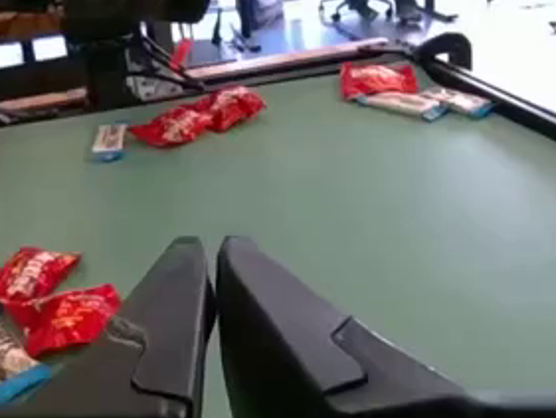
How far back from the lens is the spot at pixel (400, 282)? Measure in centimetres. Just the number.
40.0
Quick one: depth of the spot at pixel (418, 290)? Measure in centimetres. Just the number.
39.4
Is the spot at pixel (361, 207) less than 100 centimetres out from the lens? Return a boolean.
True
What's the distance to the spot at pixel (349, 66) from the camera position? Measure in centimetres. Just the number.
76.2
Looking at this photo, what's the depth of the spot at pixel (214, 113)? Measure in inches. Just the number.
25.5
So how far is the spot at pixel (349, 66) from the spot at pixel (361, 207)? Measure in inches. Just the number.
12.8
